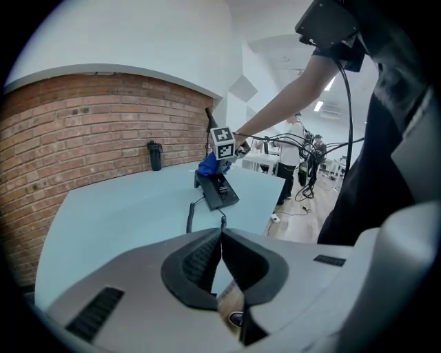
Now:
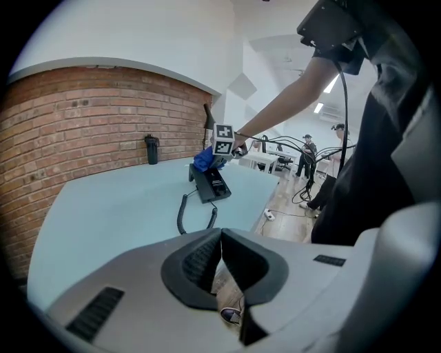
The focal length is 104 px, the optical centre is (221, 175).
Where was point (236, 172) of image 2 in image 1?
[242, 176]
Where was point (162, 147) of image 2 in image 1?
[165, 153]
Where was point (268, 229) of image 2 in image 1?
[274, 231]
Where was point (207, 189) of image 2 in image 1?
[214, 196]
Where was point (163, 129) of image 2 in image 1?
[166, 135]
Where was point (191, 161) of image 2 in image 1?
[195, 167]
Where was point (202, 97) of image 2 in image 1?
[203, 101]
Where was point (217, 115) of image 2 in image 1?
[219, 118]
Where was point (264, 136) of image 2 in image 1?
[265, 136]
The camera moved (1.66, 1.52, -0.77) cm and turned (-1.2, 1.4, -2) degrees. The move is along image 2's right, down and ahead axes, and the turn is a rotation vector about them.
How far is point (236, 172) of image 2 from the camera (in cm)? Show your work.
Same point in image 1: (242, 176)
Lens distortion: small
Corrected for the turn = (242, 176) rotated by (1.2, -1.4, 2) degrees = (239, 175)
Disparity in x = 239 - 236 = 3 px, too small to triangulate
Estimated depth ≈ 72.3 cm
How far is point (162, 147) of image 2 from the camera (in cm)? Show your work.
Same point in image 1: (165, 153)
Lens distortion: too large to triangulate
Estimated depth ≈ 75.1 cm
